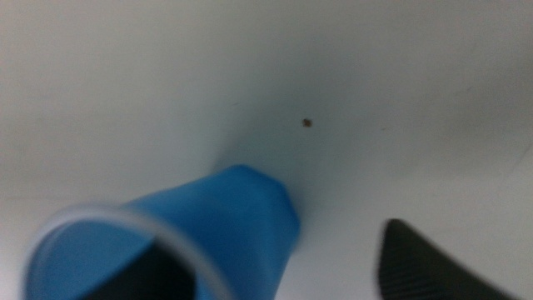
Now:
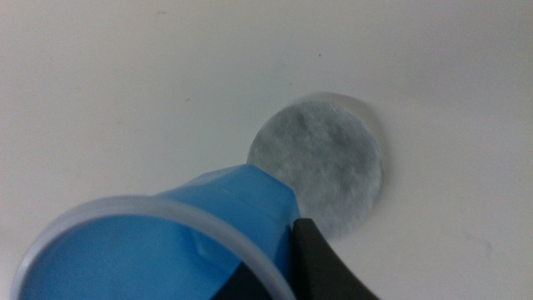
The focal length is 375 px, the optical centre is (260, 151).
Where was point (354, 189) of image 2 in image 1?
out of view
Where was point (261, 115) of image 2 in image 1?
out of view
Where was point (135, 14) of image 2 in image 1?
out of view
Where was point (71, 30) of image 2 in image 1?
out of view
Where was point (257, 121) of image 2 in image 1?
out of view
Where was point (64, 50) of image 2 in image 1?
out of view
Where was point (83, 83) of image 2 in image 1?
out of view
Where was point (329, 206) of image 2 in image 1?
out of view
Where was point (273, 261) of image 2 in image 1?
on the gripper
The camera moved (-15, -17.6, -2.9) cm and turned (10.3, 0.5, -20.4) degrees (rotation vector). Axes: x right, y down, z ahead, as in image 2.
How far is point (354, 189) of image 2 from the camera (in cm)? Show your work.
Match in image 1: out of view, so can't triangulate
Depth: about 23.5 cm
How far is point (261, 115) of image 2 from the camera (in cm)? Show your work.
Match in image 1: out of view, so can't triangulate
Depth: about 26.7 cm
